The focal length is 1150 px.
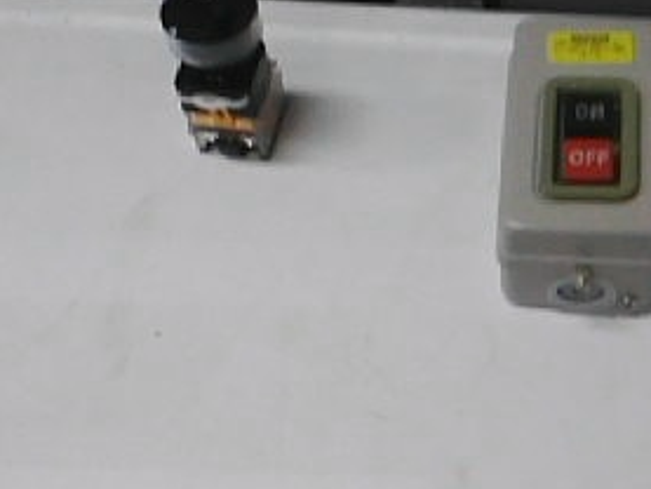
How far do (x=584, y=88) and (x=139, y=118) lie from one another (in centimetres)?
18.3

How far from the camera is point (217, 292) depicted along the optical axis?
0.428 metres

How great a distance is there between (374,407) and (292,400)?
0.093 ft

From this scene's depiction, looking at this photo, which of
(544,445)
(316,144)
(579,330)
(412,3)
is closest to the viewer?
(544,445)

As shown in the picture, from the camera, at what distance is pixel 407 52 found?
489mm

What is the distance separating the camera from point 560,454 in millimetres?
374

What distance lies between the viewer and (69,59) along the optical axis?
506mm

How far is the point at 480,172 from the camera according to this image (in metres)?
0.449

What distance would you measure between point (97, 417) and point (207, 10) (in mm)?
145

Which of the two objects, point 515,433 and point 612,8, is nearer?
point 515,433

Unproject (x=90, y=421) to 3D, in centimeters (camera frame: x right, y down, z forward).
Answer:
(-7.9, 6.0, 40.2)

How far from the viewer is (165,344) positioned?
1.371ft

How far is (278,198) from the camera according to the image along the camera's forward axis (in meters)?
0.451

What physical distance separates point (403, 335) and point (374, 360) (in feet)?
0.046

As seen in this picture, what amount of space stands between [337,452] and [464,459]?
0.139 feet

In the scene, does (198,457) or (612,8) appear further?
(612,8)

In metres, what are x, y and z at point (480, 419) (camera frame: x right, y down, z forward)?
(0.052, 0.059, 0.385)

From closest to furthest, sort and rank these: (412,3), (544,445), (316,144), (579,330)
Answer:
(544,445), (579,330), (316,144), (412,3)

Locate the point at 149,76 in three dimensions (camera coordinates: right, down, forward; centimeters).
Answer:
(-7.1, -6.8, 49.6)

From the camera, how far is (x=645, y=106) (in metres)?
0.395

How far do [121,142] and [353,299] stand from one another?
0.121 meters

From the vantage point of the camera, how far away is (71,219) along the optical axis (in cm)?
45.5
